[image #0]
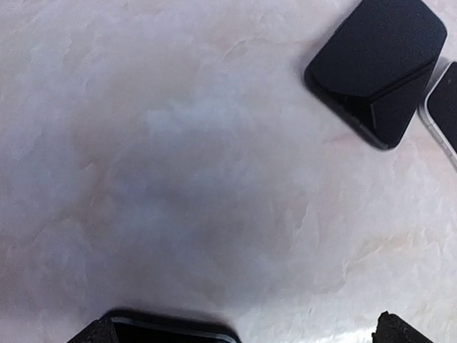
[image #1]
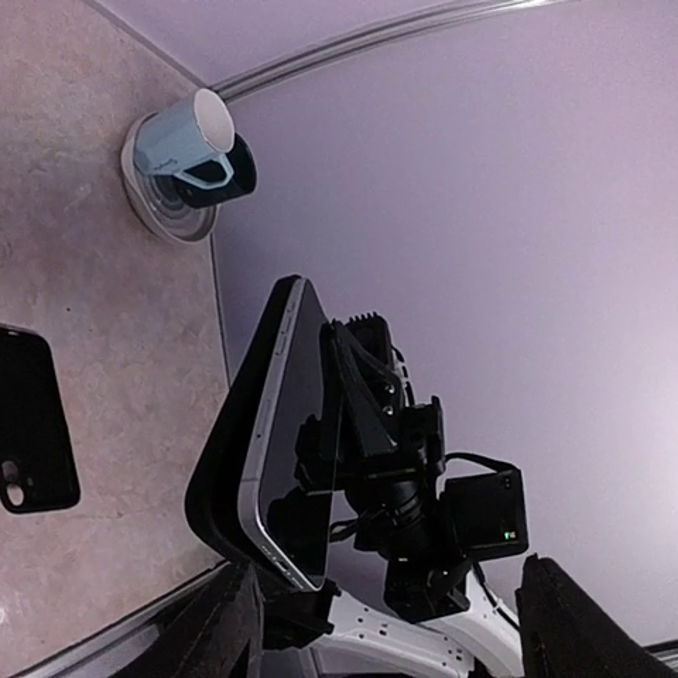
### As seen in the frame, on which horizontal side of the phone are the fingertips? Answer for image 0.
Left

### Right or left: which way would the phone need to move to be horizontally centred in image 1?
Right

